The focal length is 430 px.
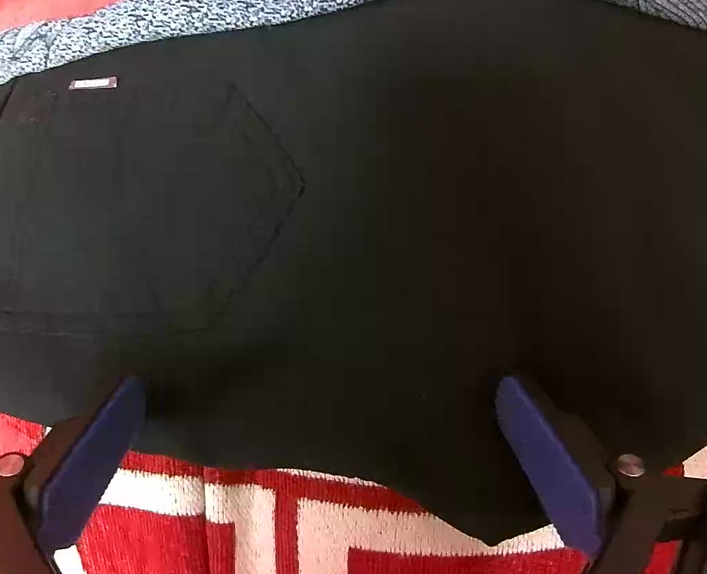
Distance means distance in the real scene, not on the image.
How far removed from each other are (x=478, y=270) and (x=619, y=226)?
2.09 inches

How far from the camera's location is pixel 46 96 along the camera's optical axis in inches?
5.39

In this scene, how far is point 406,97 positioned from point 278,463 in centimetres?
12.4

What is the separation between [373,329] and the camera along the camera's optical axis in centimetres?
12.3

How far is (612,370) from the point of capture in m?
0.12

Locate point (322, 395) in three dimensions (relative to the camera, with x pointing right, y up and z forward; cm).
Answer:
(-0.9, -3.1, 12.0)

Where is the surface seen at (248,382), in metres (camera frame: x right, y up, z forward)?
(-0.030, -0.028, 0.121)

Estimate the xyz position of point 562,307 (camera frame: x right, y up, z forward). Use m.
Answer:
(0.064, -0.007, 0.121)

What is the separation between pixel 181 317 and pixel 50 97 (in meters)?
0.12

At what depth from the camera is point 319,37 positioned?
0.464ft

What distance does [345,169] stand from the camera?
130 mm

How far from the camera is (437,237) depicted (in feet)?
0.42

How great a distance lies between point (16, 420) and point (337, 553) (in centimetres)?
13.5

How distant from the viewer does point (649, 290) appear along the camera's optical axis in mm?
118

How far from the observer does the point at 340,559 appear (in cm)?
12.6

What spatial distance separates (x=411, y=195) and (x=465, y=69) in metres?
0.05

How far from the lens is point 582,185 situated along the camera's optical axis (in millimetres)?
125

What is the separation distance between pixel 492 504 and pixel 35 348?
0.16 metres
